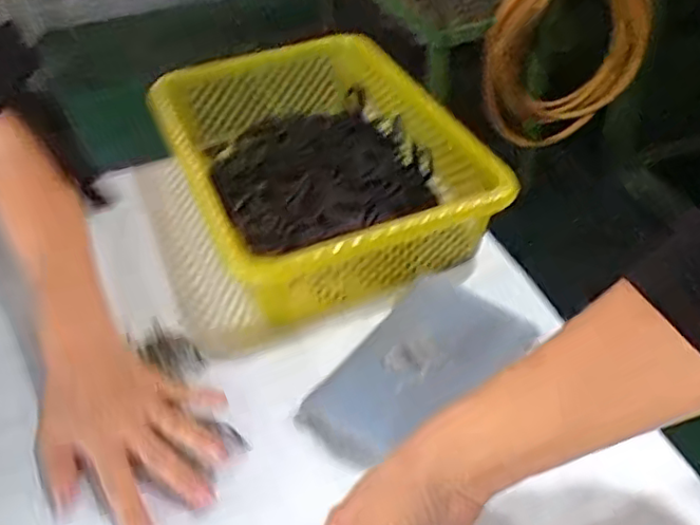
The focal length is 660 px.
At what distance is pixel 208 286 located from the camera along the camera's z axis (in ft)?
2.023

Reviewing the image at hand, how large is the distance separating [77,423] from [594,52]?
1.296m

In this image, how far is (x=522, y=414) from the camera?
33.1 centimetres

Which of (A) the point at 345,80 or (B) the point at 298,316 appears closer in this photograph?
(B) the point at 298,316

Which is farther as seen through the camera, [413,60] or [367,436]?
[413,60]

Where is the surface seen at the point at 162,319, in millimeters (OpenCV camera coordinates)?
(-158, 48, 564)

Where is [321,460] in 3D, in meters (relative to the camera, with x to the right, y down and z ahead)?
(-0.020, 0.140, 0.476)

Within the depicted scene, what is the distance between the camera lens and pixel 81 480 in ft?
1.527

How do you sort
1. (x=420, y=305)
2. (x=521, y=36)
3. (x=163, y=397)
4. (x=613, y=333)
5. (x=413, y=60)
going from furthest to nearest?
(x=413, y=60), (x=521, y=36), (x=420, y=305), (x=163, y=397), (x=613, y=333)

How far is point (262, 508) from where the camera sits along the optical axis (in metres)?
0.455

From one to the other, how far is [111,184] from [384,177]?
0.292 meters

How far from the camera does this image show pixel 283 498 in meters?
0.459

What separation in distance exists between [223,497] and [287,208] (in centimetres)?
30.3

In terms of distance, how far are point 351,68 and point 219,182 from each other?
0.709ft

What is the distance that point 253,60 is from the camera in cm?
75.5

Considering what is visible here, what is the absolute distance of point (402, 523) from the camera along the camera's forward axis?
330 mm

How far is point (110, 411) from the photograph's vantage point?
0.484m

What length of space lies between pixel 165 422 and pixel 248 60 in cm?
43.7

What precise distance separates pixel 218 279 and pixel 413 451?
32.8 centimetres

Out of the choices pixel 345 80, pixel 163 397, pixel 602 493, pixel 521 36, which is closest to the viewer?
pixel 602 493

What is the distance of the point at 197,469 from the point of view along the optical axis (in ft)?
1.539

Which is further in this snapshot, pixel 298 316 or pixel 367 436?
pixel 298 316

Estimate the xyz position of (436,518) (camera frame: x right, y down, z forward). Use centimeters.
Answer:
(4.3, 12.8, 33.6)
